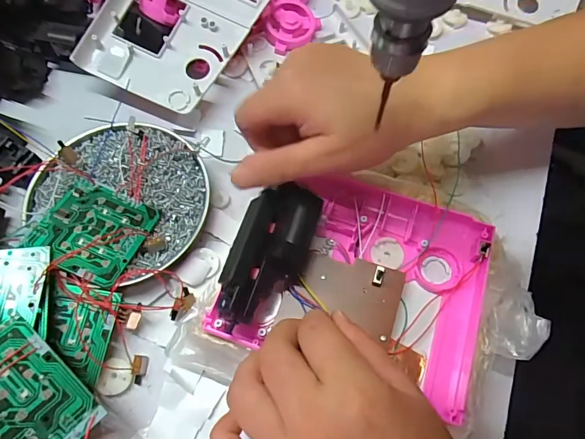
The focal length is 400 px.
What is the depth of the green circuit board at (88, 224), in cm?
29.5
